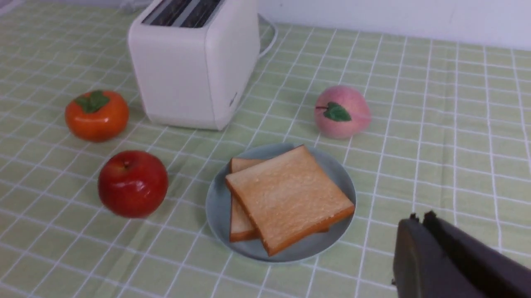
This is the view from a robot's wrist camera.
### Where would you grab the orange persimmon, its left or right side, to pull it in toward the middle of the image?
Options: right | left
right

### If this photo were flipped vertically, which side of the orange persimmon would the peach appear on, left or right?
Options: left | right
right

